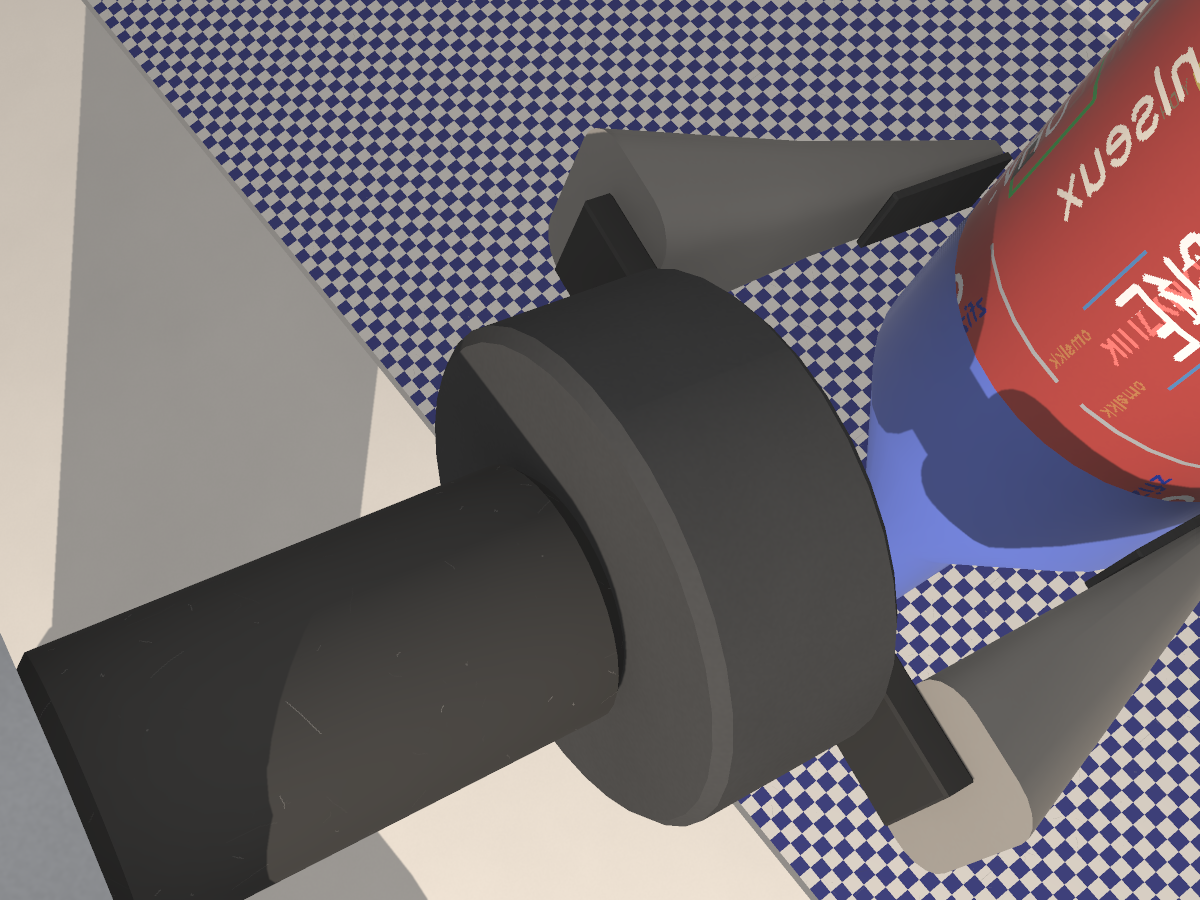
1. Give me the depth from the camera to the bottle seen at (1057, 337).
9.7 inches
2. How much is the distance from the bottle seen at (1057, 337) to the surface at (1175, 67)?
2.0 inches
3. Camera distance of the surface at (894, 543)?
13.5 inches
